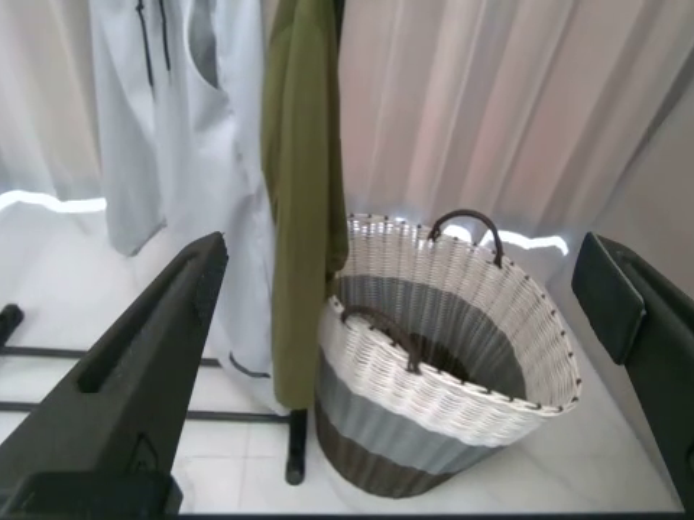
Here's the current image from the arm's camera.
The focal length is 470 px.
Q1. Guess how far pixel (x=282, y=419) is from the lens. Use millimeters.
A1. 1069 mm.

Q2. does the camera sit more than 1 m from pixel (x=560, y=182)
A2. Yes.

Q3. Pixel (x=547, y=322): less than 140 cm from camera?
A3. Yes.

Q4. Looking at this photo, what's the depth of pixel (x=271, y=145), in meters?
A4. 0.524 m.

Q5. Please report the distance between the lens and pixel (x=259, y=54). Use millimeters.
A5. 483 mm.

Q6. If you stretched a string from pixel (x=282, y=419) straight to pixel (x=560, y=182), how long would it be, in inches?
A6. 49.3 in.

